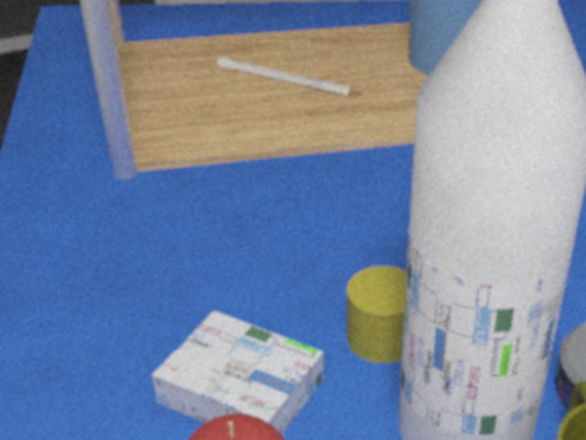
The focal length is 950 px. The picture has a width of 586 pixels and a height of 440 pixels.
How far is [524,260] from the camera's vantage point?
1.498ft

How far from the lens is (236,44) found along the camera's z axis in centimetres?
99.9

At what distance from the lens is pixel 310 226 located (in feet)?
2.51

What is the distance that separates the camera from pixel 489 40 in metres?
0.42

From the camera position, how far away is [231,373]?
0.60 metres

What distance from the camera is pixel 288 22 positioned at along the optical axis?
1.06 m

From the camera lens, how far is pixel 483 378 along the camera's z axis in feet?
1.66

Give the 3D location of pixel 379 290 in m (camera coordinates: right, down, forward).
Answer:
(0.057, 0.047, 0.631)

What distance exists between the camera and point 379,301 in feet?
2.04

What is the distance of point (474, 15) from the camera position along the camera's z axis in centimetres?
42.9
